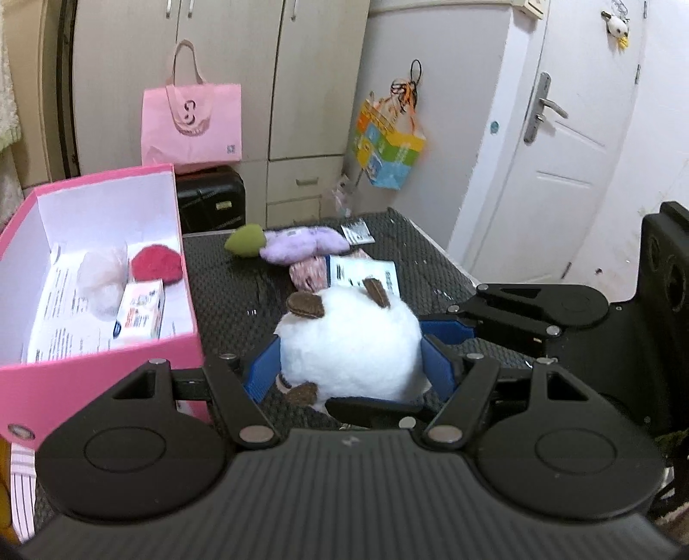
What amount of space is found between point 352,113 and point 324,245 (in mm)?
1051

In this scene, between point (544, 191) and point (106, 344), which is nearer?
point (106, 344)

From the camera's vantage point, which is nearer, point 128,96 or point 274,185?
point 128,96

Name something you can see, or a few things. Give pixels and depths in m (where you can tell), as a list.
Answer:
- white plush (349, 340): 0.142 m
- pink box (190, 310)
- tissue pack (140, 310): 0.258 m
- table (241, 302): 0.335 m

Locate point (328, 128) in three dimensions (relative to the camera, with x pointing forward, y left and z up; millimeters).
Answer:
(1200, 77, 551)

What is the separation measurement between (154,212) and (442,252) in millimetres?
423

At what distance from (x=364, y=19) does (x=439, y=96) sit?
518 millimetres

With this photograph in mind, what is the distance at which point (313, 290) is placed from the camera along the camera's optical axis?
34.4cm

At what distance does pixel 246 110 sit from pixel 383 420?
3.627 ft

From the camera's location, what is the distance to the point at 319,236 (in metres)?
0.381

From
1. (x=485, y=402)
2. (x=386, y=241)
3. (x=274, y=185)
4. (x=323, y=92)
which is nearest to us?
(x=485, y=402)

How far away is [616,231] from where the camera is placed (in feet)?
3.725

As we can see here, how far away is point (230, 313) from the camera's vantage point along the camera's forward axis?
31.7 centimetres

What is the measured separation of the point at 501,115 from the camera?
0.702m

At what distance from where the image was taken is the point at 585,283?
135.8 cm

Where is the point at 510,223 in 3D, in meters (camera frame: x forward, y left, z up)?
(0.974, -0.544, 0.144)

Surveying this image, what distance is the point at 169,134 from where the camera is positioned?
30.55 inches

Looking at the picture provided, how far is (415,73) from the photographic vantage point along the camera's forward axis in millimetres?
882
